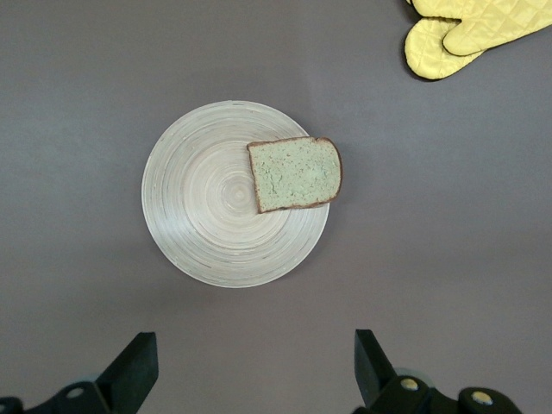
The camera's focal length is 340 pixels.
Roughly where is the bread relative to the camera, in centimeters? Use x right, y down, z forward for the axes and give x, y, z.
(3.0, -6.0, 51.9)
